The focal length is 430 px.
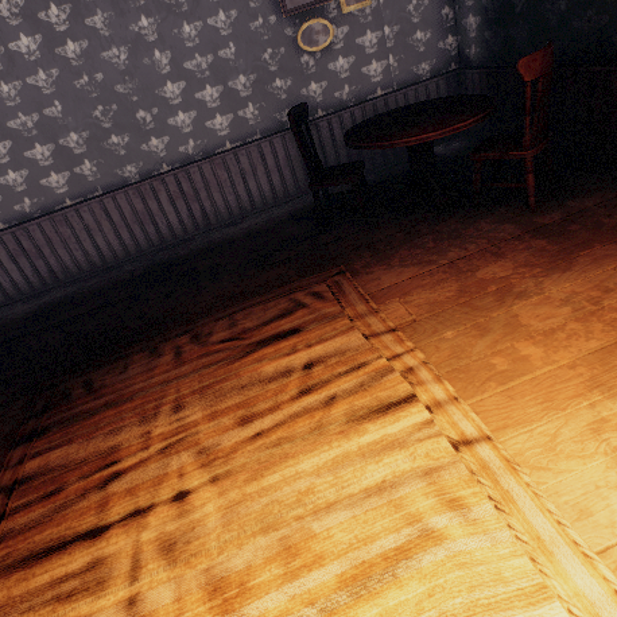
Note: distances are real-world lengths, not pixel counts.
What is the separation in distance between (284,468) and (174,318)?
2015 millimetres

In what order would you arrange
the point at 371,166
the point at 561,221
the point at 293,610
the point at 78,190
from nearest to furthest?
the point at 293,610, the point at 561,221, the point at 78,190, the point at 371,166

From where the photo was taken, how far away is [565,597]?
5.04ft

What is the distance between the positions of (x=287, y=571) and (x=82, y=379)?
226 centimetres

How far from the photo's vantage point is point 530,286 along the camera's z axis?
9.45ft

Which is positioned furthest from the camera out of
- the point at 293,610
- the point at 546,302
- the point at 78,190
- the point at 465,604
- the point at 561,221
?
the point at 78,190

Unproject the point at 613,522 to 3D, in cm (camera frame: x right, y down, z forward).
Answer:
(109, 75, 171)

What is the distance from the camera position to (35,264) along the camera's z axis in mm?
4996

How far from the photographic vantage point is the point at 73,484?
2.44 metres

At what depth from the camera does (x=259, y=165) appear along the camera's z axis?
5.17 meters

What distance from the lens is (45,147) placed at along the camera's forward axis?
445 centimetres

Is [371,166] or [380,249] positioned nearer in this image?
[380,249]

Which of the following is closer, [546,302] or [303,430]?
[303,430]

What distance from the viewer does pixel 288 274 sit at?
386 cm

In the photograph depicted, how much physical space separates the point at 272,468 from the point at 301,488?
0.63 ft

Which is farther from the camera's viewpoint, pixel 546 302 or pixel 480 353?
pixel 546 302

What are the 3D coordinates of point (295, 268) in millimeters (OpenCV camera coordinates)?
(-126, -381, 3912)

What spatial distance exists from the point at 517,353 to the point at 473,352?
0.72 feet

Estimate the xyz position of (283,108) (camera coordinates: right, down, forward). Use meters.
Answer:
(-0.31, -2.43, 4.96)

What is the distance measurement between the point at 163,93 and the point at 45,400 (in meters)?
3.39

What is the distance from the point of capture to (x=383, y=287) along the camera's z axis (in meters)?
3.30

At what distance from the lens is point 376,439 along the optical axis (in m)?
2.17

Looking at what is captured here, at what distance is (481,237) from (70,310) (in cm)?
405
